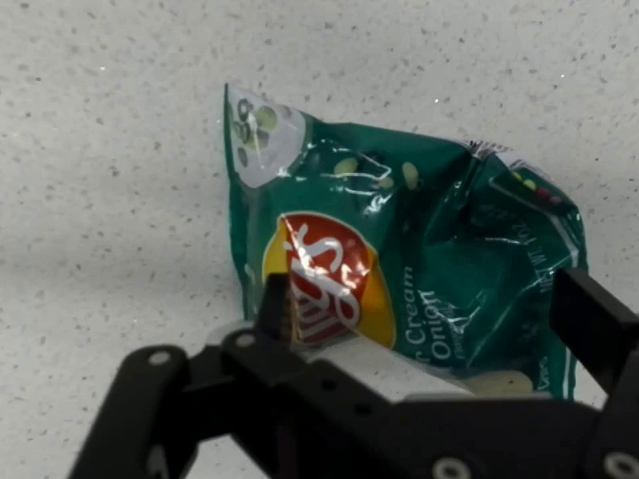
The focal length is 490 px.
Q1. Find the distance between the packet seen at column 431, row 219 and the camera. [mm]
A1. 166

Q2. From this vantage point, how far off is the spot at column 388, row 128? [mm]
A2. 201

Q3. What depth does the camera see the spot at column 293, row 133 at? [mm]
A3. 167

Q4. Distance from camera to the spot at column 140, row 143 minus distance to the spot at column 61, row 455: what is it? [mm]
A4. -62

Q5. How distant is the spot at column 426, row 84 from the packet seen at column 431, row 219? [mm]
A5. 64

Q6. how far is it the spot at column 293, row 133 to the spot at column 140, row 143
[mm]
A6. 66

